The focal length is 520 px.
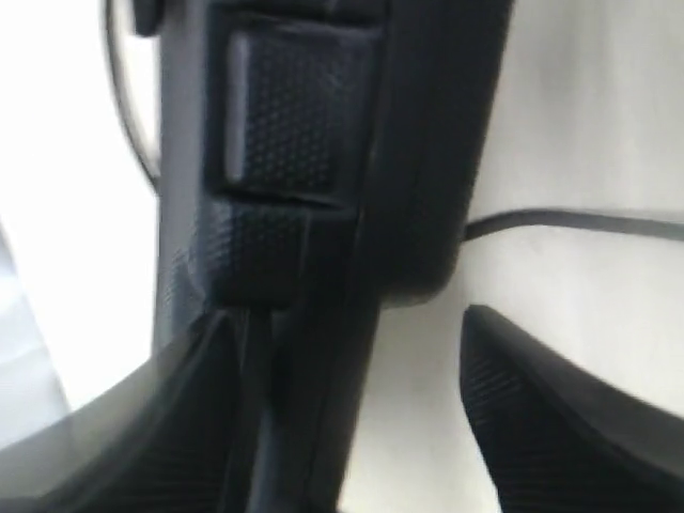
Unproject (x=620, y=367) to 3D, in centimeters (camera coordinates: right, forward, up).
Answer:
(13.2, 24.9, -6.3)

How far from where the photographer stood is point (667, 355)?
23.9 centimetres

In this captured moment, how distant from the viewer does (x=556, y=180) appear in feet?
0.78

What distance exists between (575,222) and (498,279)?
0.05 meters

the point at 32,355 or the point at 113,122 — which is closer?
the point at 113,122

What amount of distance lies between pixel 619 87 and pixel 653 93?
0.01 m

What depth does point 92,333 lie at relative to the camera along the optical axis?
424mm

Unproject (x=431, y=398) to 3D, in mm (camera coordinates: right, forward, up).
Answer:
(52, 300, -94)

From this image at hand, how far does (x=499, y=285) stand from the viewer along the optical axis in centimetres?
26.4

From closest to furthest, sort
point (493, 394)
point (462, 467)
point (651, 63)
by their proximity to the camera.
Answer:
point (493, 394) < point (651, 63) < point (462, 467)

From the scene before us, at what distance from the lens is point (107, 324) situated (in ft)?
1.35

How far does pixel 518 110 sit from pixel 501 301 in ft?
0.31

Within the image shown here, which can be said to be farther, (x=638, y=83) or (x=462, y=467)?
(x=462, y=467)

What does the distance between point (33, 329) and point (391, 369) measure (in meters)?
0.33

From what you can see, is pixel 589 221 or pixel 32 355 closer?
pixel 589 221

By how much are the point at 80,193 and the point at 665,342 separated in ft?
1.22

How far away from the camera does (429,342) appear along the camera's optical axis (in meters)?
0.29

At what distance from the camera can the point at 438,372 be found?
293 mm

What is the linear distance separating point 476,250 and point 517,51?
94 mm

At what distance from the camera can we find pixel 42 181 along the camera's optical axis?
39.8 cm

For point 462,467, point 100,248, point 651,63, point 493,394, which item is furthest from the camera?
point 100,248

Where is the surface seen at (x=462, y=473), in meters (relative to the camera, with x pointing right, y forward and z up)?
(0.070, 0.304, -0.138)

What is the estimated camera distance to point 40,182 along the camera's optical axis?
400 mm
